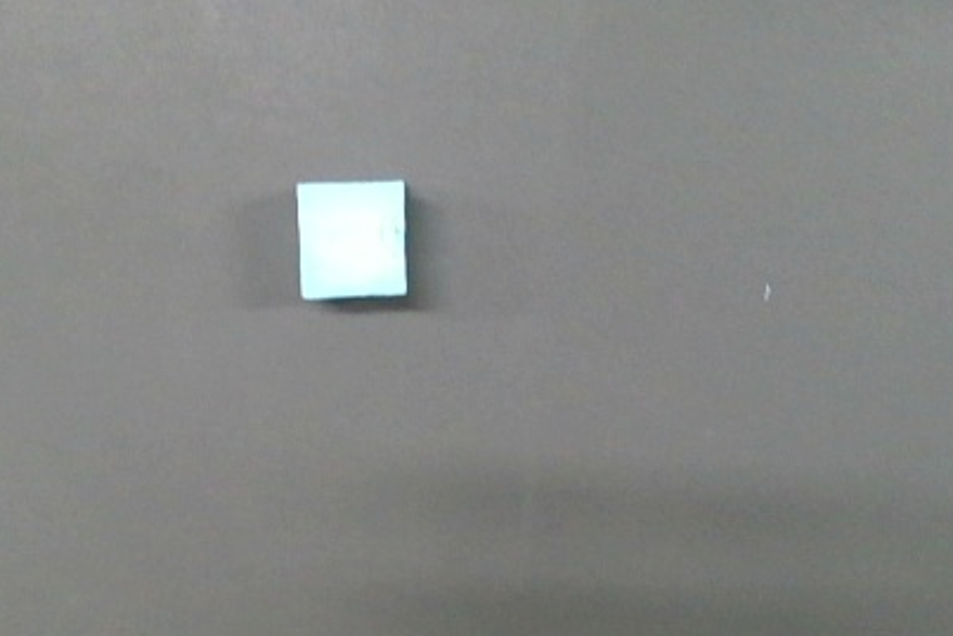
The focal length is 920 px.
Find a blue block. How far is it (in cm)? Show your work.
Position in the image: (355, 242)
Edges: (351, 180), (356, 300)
Apparent size = √((356 - 351)² + (300 - 180)²) = 120 px
Real size ≈ 6.5 cm
Distance = focal length · real size / apparent size = 920 · 6.5 / 120 = 49.8 cm
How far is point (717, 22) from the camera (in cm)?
52.1
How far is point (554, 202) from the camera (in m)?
0.550
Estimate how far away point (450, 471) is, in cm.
59.5
